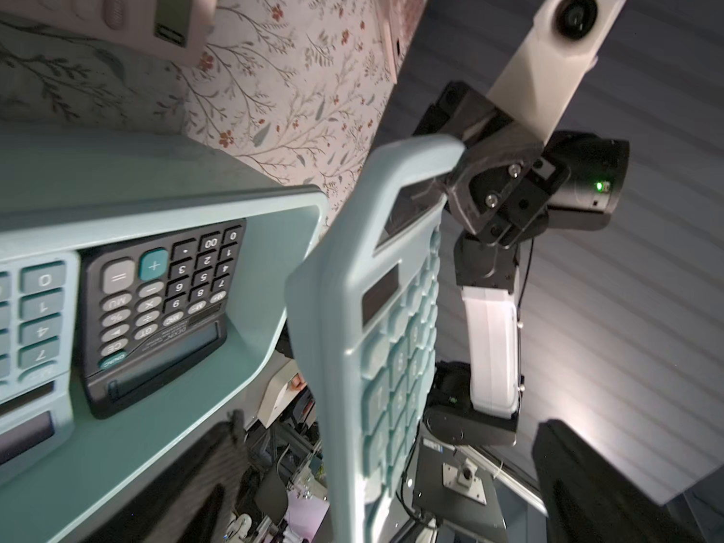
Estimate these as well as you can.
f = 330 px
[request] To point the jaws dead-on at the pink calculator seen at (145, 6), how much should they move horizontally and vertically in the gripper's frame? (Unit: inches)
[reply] left 5.7 inches; up 4.9 inches
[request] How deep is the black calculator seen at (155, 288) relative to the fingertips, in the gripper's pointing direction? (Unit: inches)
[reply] 5.3 inches
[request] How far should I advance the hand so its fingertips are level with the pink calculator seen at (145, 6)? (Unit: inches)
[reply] 7.0 inches
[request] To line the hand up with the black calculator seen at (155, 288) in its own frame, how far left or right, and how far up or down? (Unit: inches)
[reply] left 6.5 inches; down 1.5 inches
